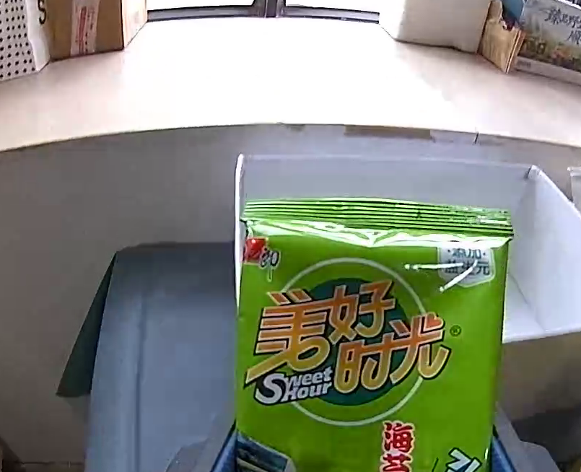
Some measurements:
In this image, the spot at pixel (188,36) is behind the spot at pixel (281,73) by roughly 0.153 metres.
Along the camera's viewing axis, the green seaweed packet at (366,440) is 0.091 metres out.
Depth-wise, of the spot at pixel (172,40) and the spot at pixel (51,192), the nearer is the spot at pixel (51,192).
